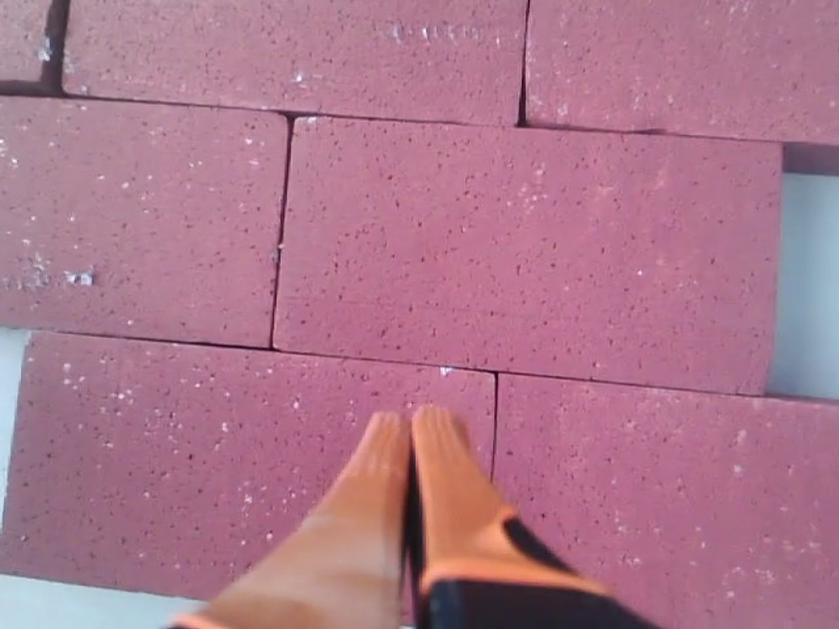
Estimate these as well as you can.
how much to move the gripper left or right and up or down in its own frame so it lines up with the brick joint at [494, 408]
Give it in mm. Shift 39 mm right and 89 mm down.
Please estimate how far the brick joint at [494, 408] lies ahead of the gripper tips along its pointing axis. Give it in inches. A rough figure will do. About 7 in along the axis.
